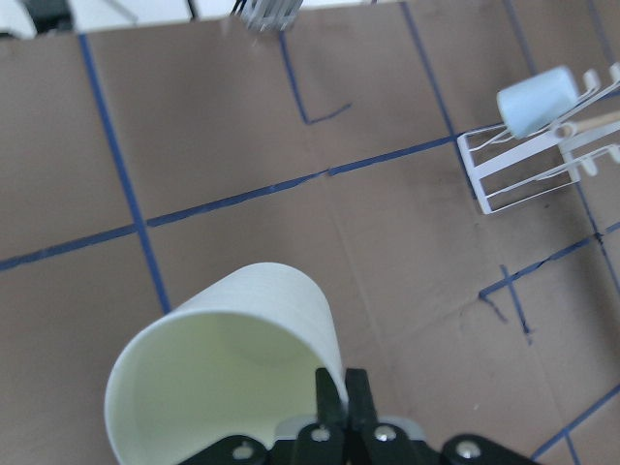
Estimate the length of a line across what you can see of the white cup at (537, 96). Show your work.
True span ≈ 6.8 cm
Edges: (529, 78), (549, 123)
Span in pixels = √((549 − 529)² + (123 − 78)²) = 49 px
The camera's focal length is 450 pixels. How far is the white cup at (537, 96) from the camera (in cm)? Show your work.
Depth = focal length × true span ÷ span in pixels = 450 × 6.8 ÷ 49 = 62.4 cm
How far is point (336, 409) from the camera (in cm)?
12.9
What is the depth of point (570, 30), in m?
0.903
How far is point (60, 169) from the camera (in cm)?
49.4
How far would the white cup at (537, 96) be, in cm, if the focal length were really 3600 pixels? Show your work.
Depth = focal length × true span ÷ span in pixels = 3600 × 6.8 ÷ 49 = 499.6 cm
